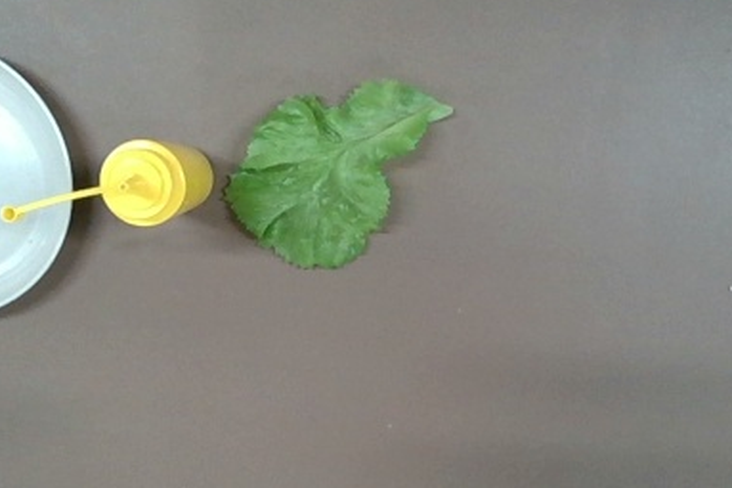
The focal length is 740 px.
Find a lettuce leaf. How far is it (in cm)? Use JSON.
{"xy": [308, 192], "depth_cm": 53.9}
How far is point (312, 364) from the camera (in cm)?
57.7
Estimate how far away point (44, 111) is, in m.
0.512
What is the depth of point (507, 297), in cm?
56.6
